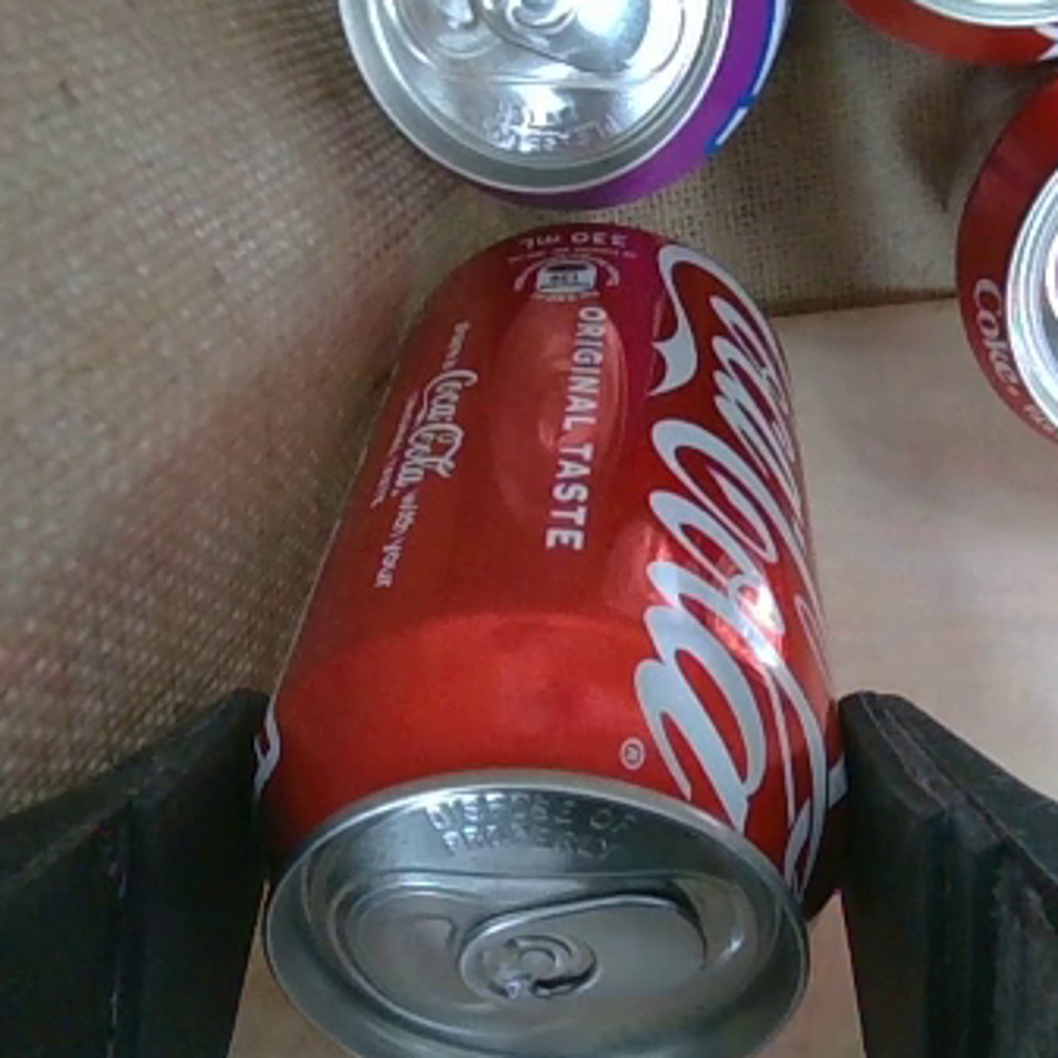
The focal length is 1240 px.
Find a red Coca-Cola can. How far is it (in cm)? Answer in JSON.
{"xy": [582, 610], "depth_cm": 11.5}
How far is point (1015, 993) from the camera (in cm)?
8.5
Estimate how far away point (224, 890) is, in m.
0.114
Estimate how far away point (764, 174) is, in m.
0.280
